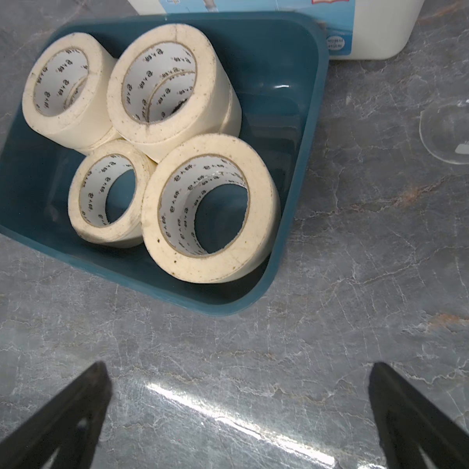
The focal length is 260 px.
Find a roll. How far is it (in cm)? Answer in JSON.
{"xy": [213, 160], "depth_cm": 22.2}
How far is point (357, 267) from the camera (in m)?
0.237
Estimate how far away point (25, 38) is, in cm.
48.5
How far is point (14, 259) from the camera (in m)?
0.381
